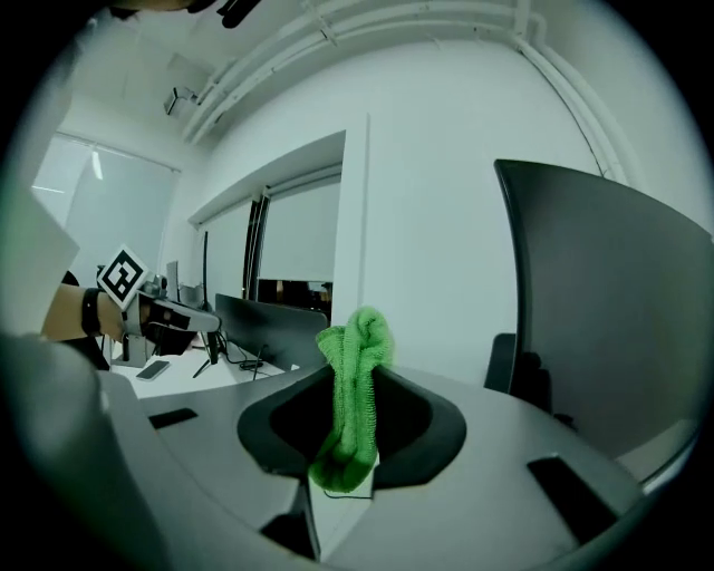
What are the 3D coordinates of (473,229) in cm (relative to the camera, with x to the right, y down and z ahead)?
(35.2, -16.2, 43.9)

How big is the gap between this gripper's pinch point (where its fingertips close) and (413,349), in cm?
45.7

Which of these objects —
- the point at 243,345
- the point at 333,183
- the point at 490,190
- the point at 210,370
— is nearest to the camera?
the point at 490,190

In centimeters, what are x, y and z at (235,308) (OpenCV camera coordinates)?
(-57.4, 12.2, 69.5)

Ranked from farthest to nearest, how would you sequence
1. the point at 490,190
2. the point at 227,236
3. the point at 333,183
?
the point at 227,236 → the point at 333,183 → the point at 490,190

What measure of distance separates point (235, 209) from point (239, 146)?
562mm

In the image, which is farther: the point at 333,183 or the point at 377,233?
the point at 333,183

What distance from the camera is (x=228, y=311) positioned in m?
0.730

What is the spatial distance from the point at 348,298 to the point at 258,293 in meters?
0.788

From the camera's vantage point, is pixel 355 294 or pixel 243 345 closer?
pixel 355 294

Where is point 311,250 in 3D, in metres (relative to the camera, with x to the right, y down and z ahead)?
(-0.240, -0.171, 0.868)

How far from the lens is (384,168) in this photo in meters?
0.552

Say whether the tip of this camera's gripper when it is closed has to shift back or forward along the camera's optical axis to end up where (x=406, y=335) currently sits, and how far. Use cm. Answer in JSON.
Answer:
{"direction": "forward", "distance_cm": 39.9}

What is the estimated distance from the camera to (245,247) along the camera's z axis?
3.518 ft

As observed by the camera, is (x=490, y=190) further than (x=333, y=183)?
No

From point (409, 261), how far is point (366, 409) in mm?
474

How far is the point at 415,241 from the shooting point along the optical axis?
50.6 centimetres

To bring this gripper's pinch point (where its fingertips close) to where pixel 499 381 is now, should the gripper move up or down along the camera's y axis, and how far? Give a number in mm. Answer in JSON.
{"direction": "down", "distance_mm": 180}

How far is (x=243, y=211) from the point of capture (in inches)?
44.10

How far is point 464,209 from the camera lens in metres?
0.449

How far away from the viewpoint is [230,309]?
720 millimetres

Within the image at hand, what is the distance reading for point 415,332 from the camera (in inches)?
19.52

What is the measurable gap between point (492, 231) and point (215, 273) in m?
1.871

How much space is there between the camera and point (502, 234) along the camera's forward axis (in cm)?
40.4

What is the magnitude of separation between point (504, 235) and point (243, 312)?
1.022 metres

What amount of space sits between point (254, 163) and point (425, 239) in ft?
3.768

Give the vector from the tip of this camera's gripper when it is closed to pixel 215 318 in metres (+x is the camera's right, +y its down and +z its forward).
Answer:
(-0.212, 0.003, 0.108)
